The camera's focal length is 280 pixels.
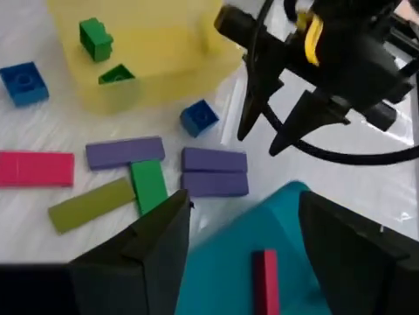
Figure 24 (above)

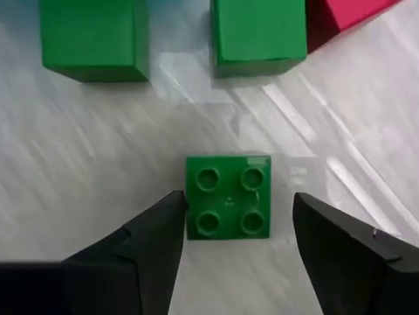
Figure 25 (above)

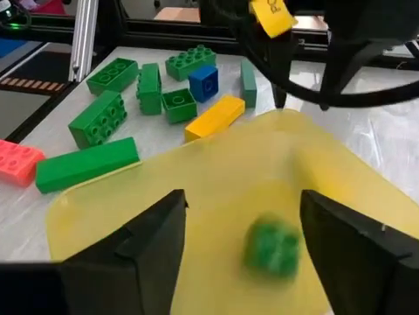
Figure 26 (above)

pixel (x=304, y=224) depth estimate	4.0 in
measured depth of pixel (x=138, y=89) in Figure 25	4.9 in
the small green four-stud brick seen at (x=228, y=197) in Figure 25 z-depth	4.2 in
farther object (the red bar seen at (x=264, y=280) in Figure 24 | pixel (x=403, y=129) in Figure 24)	pixel (x=403, y=129) in Figure 24
